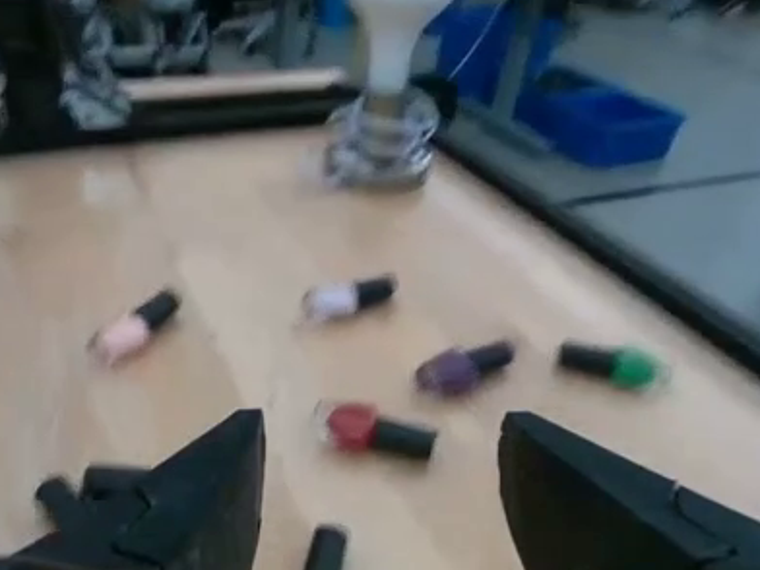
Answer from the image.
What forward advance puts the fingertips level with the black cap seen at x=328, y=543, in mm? 114 mm.
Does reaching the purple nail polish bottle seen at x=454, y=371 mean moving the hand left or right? It's right for the purple nail polish bottle seen at x=454, y=371.
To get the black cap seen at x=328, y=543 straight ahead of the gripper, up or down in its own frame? For pointing at the black cap seen at x=328, y=543, the required vertical shift in the gripper's own frame is down.
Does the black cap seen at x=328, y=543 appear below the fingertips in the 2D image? Yes.
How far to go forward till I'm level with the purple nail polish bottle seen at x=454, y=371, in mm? About 220 mm along the axis.
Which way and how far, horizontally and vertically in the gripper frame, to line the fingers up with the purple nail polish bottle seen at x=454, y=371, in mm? In the gripper's frame, pointing the fingers straight at the purple nail polish bottle seen at x=454, y=371 calls for a shift of 65 mm to the right and 92 mm down.
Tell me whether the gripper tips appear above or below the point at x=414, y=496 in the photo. The gripper tips appear above the point at x=414, y=496 in the photo.
